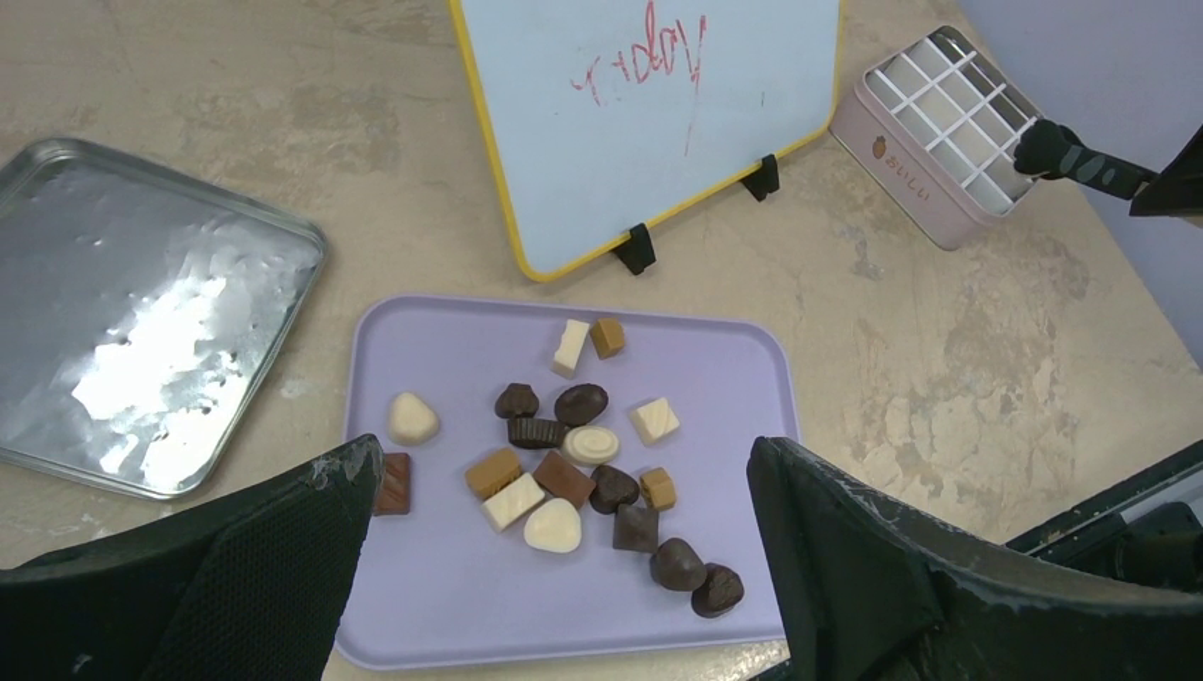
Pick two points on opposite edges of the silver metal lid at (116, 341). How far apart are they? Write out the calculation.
Actual size: about 19.6 cm
Endpoints: (66, 479), (178, 172)
Size in the image = sqrt((178 - 66)^2 + (479 - 172)^2) = 327 px
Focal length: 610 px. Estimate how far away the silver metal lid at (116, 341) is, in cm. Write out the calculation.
Depth = focal length * actual size / size in the image = 610 * 19.6 / 327 = 36.6 cm
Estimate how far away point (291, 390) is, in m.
0.37
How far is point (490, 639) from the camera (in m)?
0.34
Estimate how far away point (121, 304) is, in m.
0.35
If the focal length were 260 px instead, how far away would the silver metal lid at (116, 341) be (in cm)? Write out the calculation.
Depth = focal length * actual size / size in the image = 260 * 19.6 / 327 = 15.6 cm
